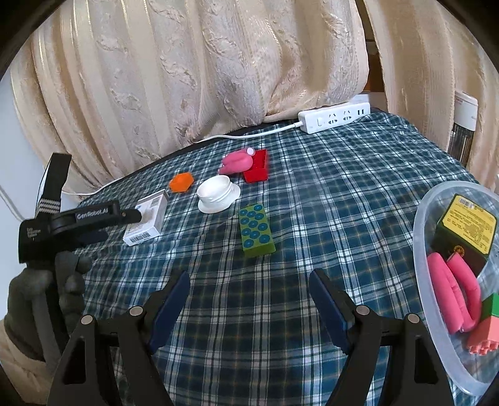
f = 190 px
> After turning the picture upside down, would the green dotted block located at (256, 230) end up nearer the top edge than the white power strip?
Yes.
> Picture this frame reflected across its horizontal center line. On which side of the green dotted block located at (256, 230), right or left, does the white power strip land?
Right.
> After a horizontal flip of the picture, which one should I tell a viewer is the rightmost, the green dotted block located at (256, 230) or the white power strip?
The green dotted block.
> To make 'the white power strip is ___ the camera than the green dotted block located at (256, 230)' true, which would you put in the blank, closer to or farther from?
Farther from.
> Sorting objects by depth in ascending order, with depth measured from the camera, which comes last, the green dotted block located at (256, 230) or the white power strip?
The white power strip.
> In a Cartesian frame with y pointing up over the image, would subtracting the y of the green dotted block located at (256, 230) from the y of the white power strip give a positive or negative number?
Positive.
